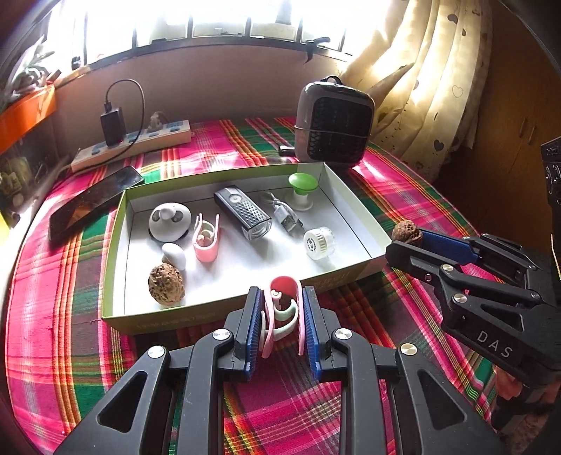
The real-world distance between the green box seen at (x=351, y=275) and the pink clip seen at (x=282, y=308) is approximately eight centimetres.
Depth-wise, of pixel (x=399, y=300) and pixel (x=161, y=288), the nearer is pixel (x=161, y=288).
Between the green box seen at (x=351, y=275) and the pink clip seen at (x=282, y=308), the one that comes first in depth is the pink clip.
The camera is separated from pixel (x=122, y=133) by twenty-nine centimetres.
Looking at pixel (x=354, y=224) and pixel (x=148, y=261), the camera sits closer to pixel (x=148, y=261).
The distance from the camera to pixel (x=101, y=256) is seventeen centimetres.
